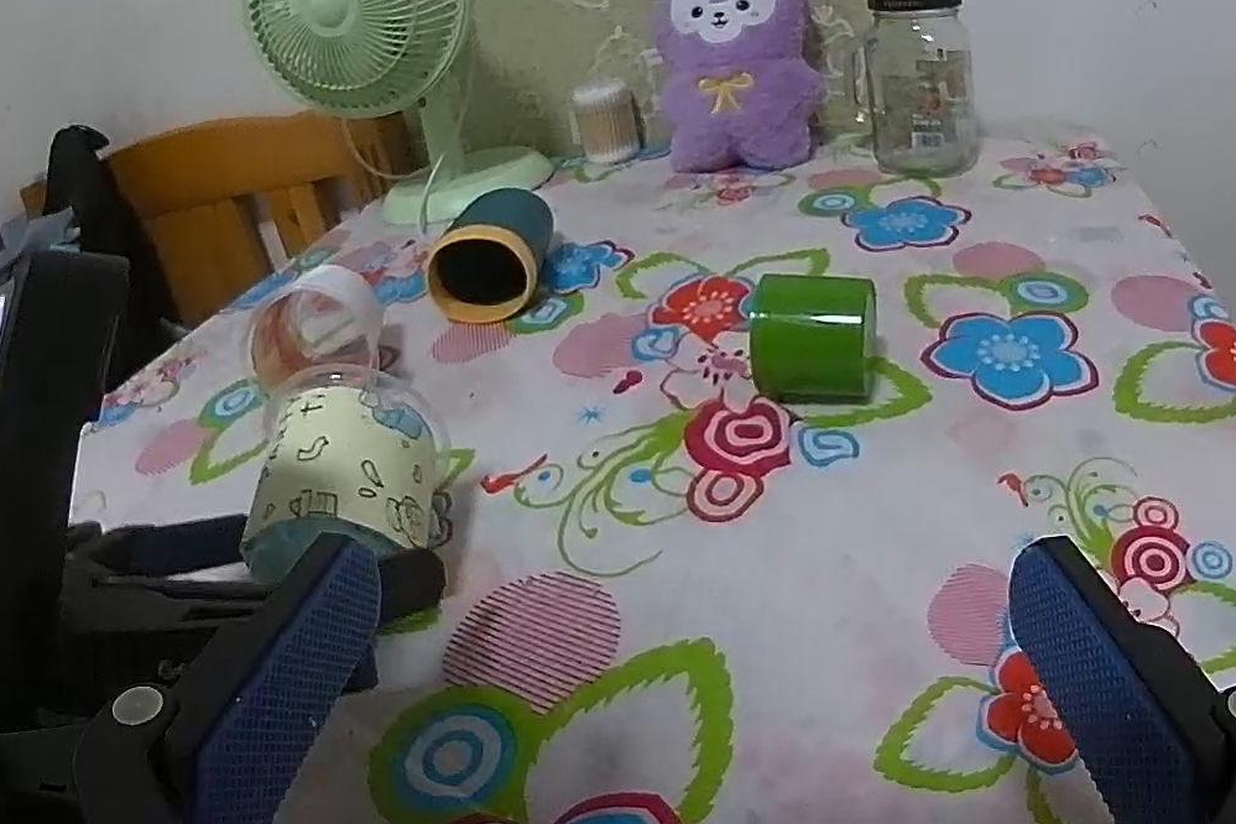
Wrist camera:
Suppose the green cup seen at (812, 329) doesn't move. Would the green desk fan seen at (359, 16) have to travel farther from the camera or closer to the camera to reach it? Closer.
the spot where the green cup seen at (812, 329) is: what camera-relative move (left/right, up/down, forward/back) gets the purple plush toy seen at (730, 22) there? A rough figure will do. Right by 16 millimetres, down by 252 millimetres and back by 296 millimetres.
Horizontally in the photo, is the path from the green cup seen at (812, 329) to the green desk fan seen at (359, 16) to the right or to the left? Left.
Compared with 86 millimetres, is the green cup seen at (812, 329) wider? No.
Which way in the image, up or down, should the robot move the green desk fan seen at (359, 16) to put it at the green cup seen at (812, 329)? Down.
